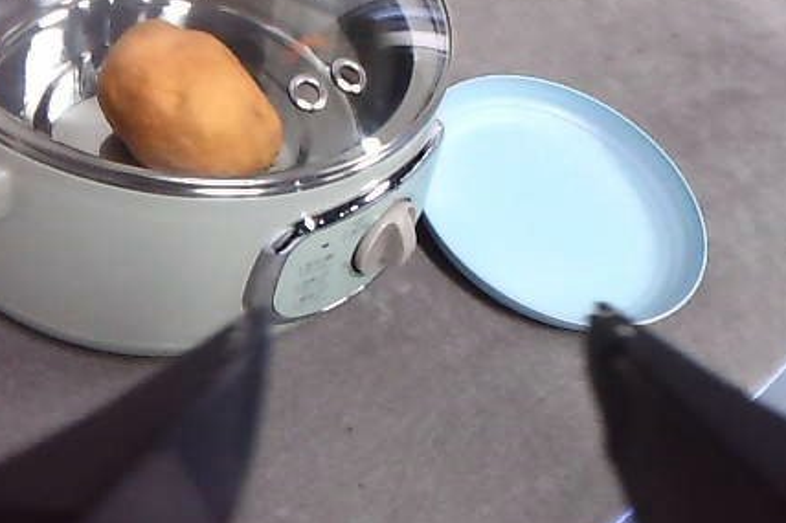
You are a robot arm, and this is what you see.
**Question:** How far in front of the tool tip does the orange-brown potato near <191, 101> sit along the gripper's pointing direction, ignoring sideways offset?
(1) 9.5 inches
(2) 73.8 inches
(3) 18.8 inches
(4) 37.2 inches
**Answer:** (1) 9.5 inches

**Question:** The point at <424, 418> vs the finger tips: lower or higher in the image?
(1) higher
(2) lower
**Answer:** (2) lower

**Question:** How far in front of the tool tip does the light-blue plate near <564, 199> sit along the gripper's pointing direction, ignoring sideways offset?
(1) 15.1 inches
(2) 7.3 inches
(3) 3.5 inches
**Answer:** (1) 15.1 inches

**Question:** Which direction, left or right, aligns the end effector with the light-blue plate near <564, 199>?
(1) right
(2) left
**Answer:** (1) right

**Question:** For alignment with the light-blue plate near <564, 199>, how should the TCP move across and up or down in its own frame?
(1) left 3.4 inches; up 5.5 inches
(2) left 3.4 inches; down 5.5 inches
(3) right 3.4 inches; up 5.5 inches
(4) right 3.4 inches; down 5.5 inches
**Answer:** (4) right 3.4 inches; down 5.5 inches

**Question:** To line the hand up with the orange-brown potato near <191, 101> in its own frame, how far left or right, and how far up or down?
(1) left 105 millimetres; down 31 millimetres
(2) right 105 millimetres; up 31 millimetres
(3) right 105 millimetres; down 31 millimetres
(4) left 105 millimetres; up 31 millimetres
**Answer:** (1) left 105 millimetres; down 31 millimetres

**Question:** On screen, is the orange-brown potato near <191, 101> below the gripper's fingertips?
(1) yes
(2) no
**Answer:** (2) no

